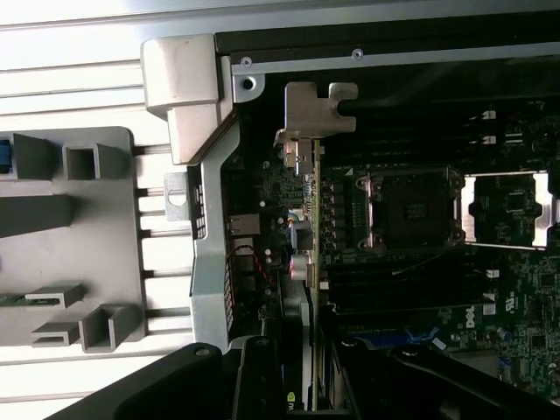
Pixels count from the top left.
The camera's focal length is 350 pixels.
Query: Which is nearer in depth, the surface at 137,404 or the surface at 78,346? Answer in a sentence.
Result: In the depth comparison of the surface at 137,404 and the surface at 78,346, the closer one is the surface at 137,404.
Query: Which is nearer in depth, the surface at 80,231 or the surface at 228,143? Answer in a sentence.
Result: In the depth comparison of the surface at 80,231 and the surface at 228,143, the closer one is the surface at 228,143.
Query: Which is nearer in depth, the surface at 44,41 or the surface at 174,139? Answer in a sentence.
Result: In the depth comparison of the surface at 44,41 and the surface at 174,139, the closer one is the surface at 174,139.
